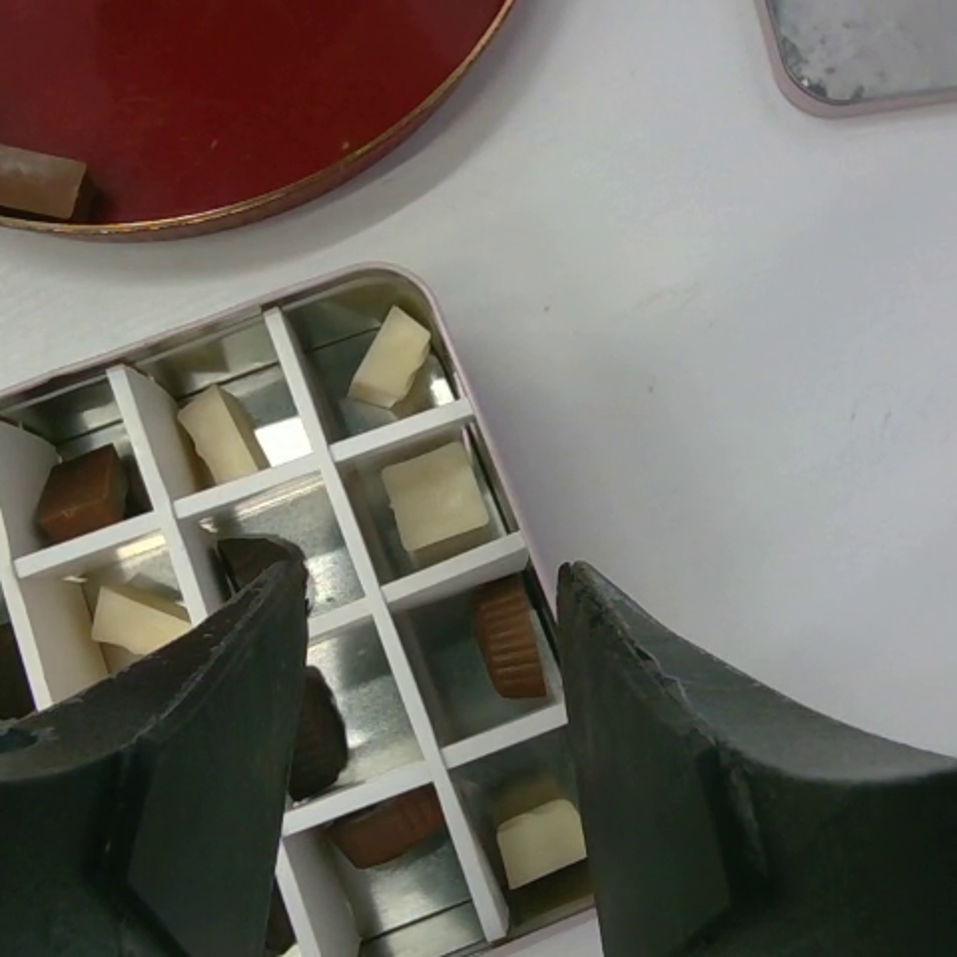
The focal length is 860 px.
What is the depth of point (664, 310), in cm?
29.7
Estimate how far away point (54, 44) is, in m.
0.312
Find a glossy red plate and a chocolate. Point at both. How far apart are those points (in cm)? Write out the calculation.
Glossy red plate: at (228, 104), depth ≈ 30.8 cm
Chocolate: at (80, 503), depth ≈ 24.5 cm
Offset in the image plane ≈ 14.4 cm
Depth offset = 30.8 − 24.5 = 6.3 cm
Total distance = √(offset in the image plane² + depth offset²) = √(14.4² + 6.3²) = 15.7 cm
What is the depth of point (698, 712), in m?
0.082
